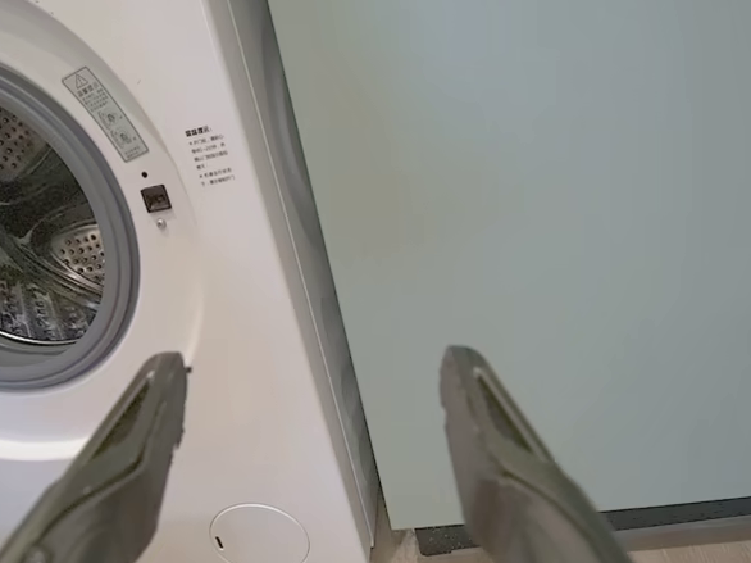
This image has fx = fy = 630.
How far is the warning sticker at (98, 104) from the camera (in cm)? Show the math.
Actual size ≈ 8.3 cm
Opposite edges: (74, 73), (139, 155)
Size in the image = sqrt((139 - 74)^2 + (155 - 73)^2) = 105 px
Distance = focal length * actual size / size in the image = 630 * 8.3 / 105 = 49.8 cm
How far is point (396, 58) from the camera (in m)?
0.47
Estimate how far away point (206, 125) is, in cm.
49.8
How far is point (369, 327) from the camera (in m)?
0.57
